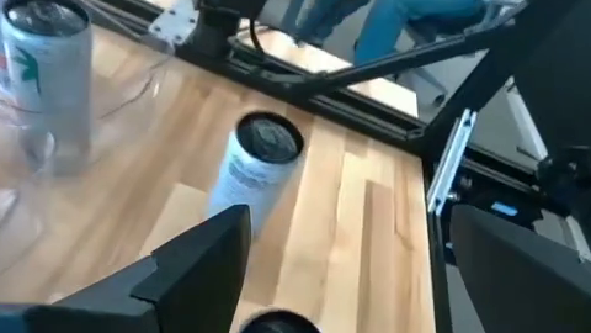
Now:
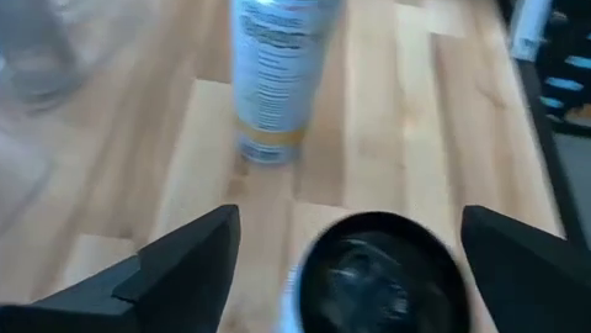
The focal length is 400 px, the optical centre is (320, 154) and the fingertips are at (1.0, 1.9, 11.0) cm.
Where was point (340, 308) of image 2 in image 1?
out of view
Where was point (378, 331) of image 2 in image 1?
out of view
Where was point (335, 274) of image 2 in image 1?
out of view
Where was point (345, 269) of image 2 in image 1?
out of view
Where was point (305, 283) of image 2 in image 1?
out of view
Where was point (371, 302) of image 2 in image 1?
out of view
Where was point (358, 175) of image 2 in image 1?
[288, 285]
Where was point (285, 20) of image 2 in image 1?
[257, 172]
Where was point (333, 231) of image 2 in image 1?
[262, 317]
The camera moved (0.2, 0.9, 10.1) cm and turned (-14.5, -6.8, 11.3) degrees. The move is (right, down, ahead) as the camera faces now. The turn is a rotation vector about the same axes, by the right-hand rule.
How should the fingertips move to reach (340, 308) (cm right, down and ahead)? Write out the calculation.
Same point in image 1: out of view, so can't triangulate
Depth by eye ≈ 11.4 cm
Right of the camera = (x − centre x) × depth ÷ focal length = (340 − 320) × 11.4 ÷ 400 = 0.6 cm
Down from the camera = (y − centre y) × depth ÷ focal length = (308 − 154) × 11.4 ÷ 400 = 4.4 cm
Offset = (right, down, depth) − fingertips = (0.6, 4.4, 11.4) − (1.0, 1.9, 11.0) = (-0.4, 2.5, 0.4) cm
Between the fingers? no
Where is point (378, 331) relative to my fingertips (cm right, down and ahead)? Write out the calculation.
Same point in image 1: out of view, so can't triangulate
Depth by eye ≈ 11.3 cm
Right of the camera = (x − centre x) × depth ÷ focal length = (378 − 320) × 11.3 ÷ 400 = 1.6 cm
Down from the camera = (y − centre y) × depth ÷ focal length = (331 − 154) × 11.3 ÷ 400 = 5.0 cm
Offset = (right, down, depth) − fingertips = (1.6, 5.0, 11.3) − (1.0, 1.9, 11.0) = (0.6, 3.1, 0.3) cm
Between the fingers? no
